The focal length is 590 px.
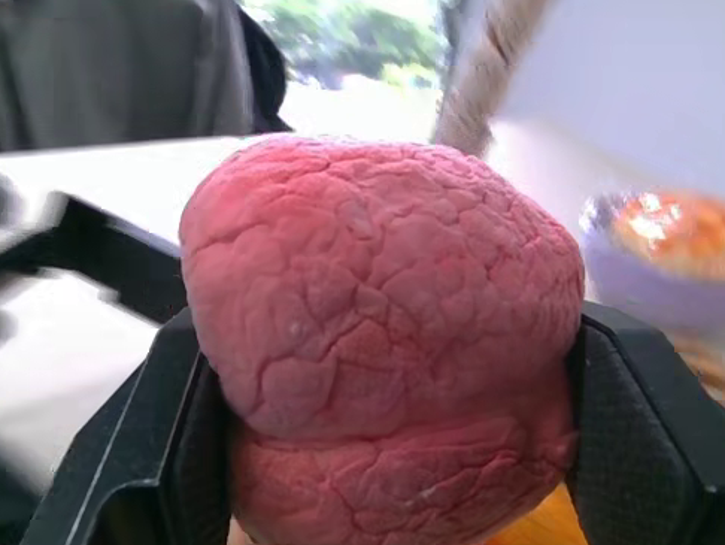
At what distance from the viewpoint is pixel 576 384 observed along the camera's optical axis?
82 millimetres

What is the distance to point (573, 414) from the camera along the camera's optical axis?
0.08m

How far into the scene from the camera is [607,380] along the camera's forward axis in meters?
0.07

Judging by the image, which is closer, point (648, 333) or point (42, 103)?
point (648, 333)

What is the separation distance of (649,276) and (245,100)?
0.74 m

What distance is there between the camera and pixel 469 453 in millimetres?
74

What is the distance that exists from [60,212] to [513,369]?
0.465 feet

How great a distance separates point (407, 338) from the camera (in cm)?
6.9

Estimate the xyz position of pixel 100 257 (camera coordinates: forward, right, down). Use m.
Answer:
(0.166, -0.076, -0.004)

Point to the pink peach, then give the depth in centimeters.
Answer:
(378,348), 6.8 centimeters

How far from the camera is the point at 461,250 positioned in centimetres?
7.2

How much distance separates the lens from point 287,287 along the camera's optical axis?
6.6 cm

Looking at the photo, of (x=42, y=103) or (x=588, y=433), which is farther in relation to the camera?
(x=42, y=103)

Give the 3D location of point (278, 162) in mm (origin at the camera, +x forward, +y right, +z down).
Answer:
(76, -11, -14)

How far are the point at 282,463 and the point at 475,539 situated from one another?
29 mm

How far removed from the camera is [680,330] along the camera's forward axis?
0.40 meters
